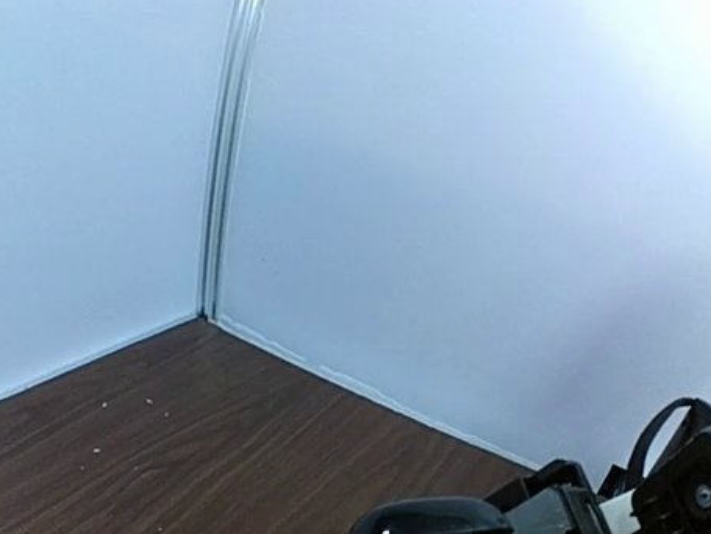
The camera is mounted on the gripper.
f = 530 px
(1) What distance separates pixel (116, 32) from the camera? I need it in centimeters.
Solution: 59.5 centimeters.
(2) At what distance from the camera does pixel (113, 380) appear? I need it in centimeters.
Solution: Close to 64.3 centimeters.
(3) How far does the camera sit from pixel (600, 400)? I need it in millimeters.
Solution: 611 millimeters or so.
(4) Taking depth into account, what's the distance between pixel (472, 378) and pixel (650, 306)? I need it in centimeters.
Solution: Estimated: 26.1 centimeters.
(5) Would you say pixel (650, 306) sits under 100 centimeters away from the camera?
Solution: yes
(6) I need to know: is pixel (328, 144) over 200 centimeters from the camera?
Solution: no
